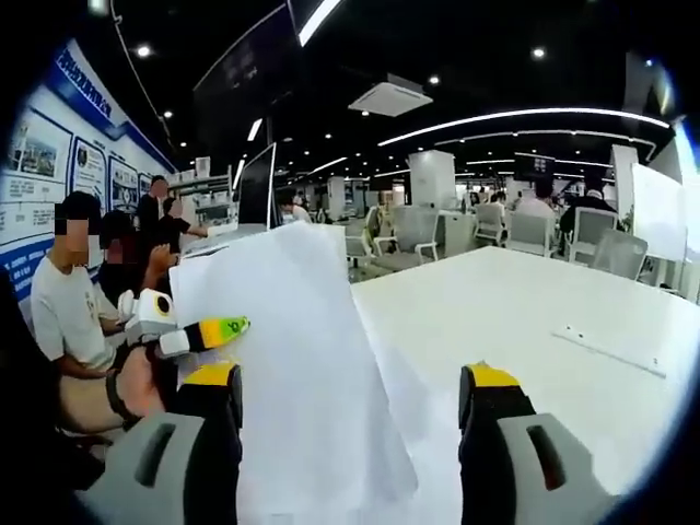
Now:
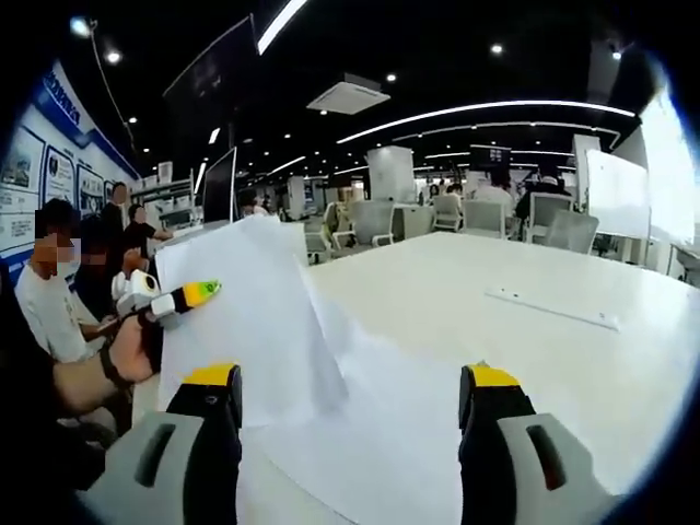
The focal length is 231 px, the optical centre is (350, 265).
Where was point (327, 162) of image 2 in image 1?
[368, 164]
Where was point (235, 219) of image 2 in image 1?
[272, 224]
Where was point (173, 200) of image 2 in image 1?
[210, 195]
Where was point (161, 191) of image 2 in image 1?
[199, 186]
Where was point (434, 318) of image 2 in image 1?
[504, 366]
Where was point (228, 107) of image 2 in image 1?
[265, 101]
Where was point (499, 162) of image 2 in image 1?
[543, 172]
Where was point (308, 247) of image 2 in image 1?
[348, 251]
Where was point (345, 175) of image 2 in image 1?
[386, 178]
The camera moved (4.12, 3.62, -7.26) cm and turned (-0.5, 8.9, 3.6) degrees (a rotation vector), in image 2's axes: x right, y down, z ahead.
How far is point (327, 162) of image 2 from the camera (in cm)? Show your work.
Same point in image 1: (368, 164)
Lens distortion: too large to triangulate
Depth by eye ≈ 495.8 cm
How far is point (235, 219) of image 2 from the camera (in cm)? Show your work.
Same point in image 1: (272, 224)
Lens distortion: too large to triangulate
Depth by eye ≈ 63.6 cm
